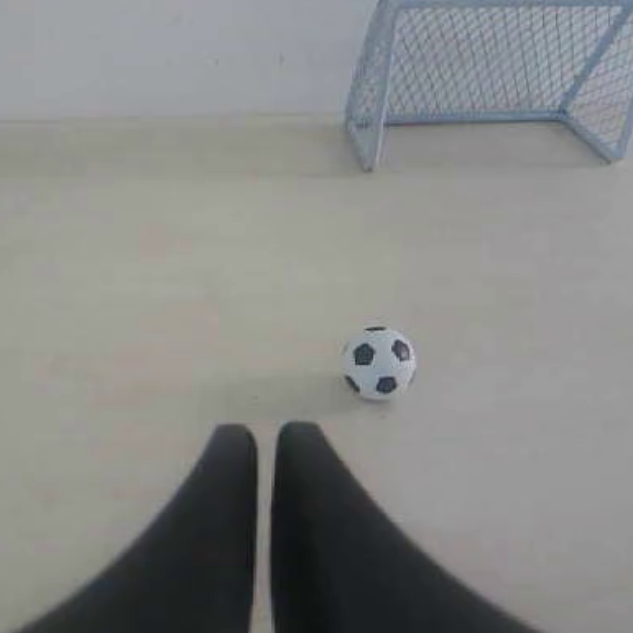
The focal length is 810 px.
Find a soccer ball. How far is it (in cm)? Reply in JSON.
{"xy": [378, 357], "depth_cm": 37.4}
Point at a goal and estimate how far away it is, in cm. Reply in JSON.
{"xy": [564, 58], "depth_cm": 67.6}
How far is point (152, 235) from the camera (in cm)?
52.0
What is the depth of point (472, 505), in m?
0.34
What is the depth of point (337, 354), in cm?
42.5
